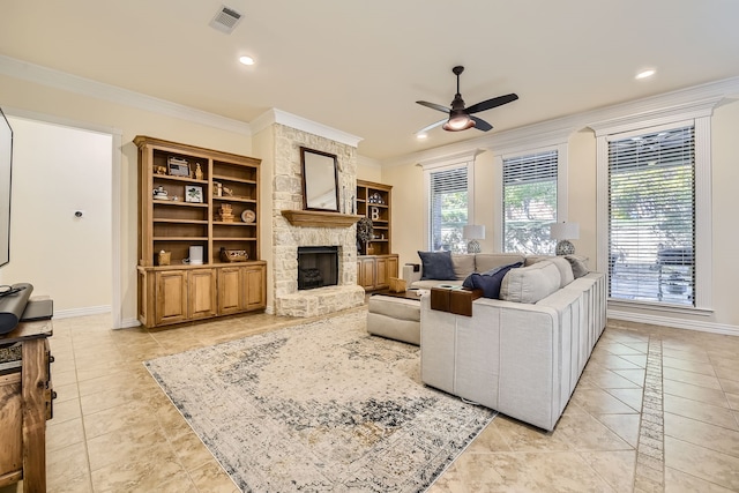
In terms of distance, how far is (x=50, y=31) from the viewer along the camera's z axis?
113 inches

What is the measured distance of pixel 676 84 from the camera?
3910 mm

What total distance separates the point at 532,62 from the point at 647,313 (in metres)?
3.77

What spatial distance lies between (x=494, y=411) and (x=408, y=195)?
5.60m

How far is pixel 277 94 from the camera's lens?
4.16 m

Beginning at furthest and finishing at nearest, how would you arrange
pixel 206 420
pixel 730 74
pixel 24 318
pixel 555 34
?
pixel 730 74, pixel 555 34, pixel 206 420, pixel 24 318

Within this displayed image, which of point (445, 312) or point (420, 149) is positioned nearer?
point (445, 312)

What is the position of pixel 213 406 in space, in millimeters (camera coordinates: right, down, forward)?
(-1092, 1120, 2152)

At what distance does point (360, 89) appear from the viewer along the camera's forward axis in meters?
4.05

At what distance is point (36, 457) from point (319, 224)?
4263mm

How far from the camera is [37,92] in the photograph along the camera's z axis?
3523 mm

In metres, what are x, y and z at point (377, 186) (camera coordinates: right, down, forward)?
(0.17, -1.39, 7.11)

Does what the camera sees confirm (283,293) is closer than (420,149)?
Yes

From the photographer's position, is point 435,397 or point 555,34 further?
point 555,34

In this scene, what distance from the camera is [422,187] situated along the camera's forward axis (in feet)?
22.7

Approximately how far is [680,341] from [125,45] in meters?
6.83

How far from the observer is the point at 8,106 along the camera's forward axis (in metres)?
3.37

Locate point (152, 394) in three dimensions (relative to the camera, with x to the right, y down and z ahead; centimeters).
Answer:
(-164, 112, 234)

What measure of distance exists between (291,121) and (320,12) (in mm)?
2401

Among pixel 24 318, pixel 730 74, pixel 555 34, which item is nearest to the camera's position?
pixel 24 318

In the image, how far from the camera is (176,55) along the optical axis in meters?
3.26

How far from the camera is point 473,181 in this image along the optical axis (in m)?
6.04

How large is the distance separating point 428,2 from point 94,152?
548 centimetres
